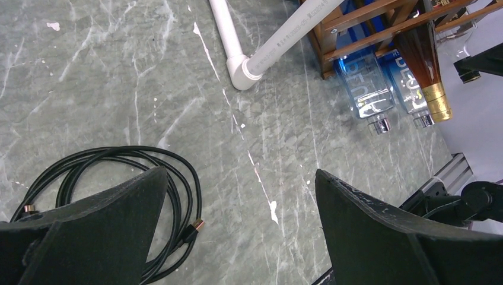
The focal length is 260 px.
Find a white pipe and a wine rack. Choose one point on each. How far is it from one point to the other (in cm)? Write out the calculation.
White pipe: at (289, 35), depth ≈ 28.2 cm
Wine rack: at (325, 35), depth ≈ 30.1 cm
Gap in the image plane ≈ 4.7 cm
Depth gap = 30.1 − 28.2 = 1.9 cm
Total distance = √(gap in the image plane² + depth gap²) = √(4.7² + 1.9²) = 5.1 cm
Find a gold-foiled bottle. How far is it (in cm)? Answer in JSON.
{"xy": [414, 41], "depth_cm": 41.6}
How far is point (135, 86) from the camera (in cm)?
32.3
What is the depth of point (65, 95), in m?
0.283
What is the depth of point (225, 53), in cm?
40.5
